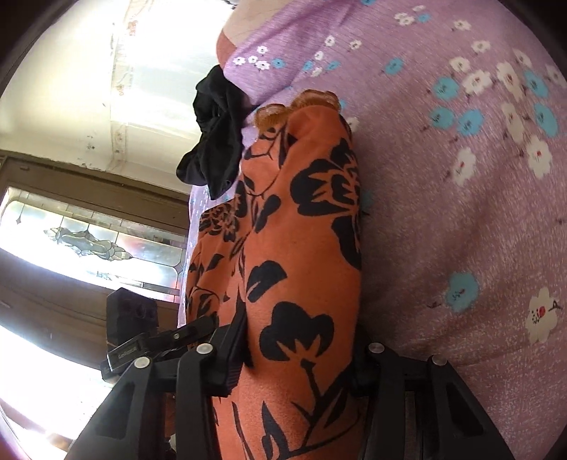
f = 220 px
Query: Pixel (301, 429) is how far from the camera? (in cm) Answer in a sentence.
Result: That's 5.8 cm.
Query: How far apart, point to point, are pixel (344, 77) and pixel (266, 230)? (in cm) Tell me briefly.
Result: Around 19.8 cm.
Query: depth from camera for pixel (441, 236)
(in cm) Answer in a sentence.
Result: I'd estimate 8.1 cm.
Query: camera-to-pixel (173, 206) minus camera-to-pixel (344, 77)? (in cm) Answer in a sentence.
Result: Pixel (173, 206) is farther by 83.8 cm.
